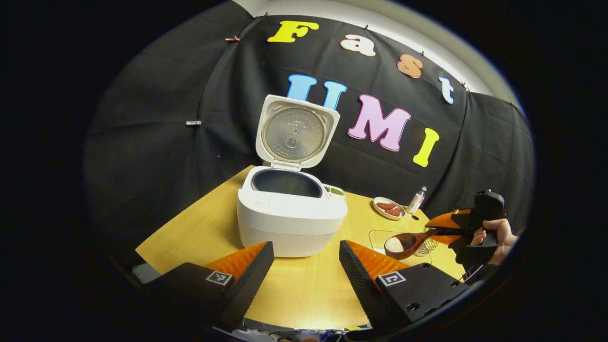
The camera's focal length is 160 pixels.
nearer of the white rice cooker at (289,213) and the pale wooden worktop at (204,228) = white rice cooker
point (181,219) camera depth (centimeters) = 32.2
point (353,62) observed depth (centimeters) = 63.1
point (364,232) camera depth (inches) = 20.0
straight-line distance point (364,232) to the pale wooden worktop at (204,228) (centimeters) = 54.2
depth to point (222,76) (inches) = 25.3
